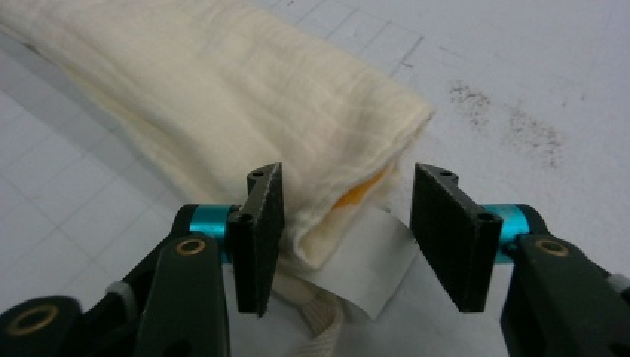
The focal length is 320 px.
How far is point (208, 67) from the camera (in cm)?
13.4
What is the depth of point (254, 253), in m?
0.065
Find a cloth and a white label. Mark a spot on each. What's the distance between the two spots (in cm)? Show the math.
Cloth: pixel (223, 97), depth ≈ 12.3 cm
White label: pixel (364, 261), depth ≈ 9.5 cm
Gap in the image plane ≈ 7.4 cm
Depth gap = 12.3 - 9.5 = 2.8 cm
Distance = √(gap in the image plane² + depth gap²) = √(7.4² + 2.8²) = 7.9 cm
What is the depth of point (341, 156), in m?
0.103
